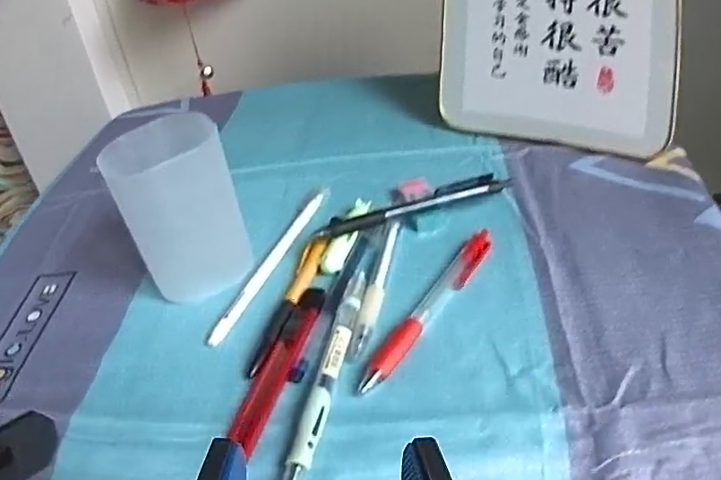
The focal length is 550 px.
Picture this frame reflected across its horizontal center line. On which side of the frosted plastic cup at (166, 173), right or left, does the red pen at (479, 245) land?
right
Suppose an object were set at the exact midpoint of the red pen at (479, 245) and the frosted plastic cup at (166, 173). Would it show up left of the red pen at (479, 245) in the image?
yes
